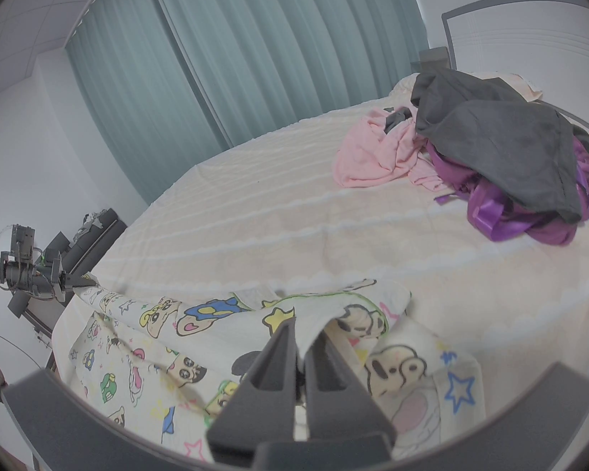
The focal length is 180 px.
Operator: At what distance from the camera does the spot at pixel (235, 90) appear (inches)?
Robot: about 44.0 inches
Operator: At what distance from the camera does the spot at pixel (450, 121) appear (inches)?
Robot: about 5.6 inches
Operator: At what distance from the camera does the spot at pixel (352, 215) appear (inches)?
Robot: about 9.2 inches
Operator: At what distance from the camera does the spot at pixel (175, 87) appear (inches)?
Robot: about 43.0 inches
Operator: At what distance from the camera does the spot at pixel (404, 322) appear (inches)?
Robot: about 4.6 inches
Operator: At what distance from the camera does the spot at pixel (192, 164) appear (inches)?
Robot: about 61.4 inches
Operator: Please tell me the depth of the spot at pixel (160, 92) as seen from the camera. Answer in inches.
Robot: about 43.6 inches
